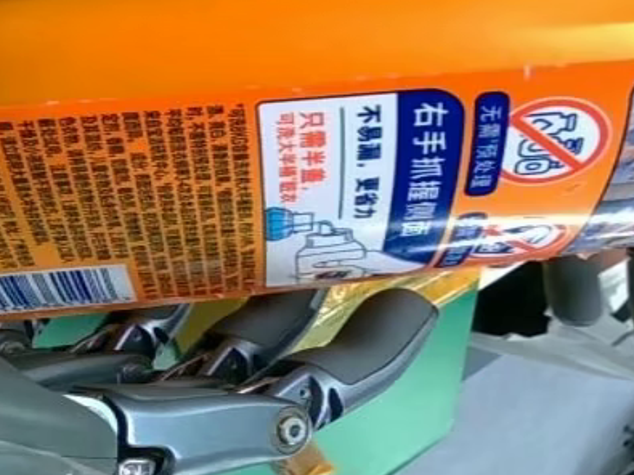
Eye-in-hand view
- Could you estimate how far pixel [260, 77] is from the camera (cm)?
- That's 9.4 centimetres.
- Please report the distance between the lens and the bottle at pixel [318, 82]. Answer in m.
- Close to 0.096 metres.
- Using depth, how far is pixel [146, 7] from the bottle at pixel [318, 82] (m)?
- 0.025 metres or so.
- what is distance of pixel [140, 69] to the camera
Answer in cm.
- About 9.0 centimetres.
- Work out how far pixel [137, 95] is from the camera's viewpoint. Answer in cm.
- It's 9.1 centimetres away.
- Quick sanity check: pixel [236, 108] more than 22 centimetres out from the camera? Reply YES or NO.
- NO
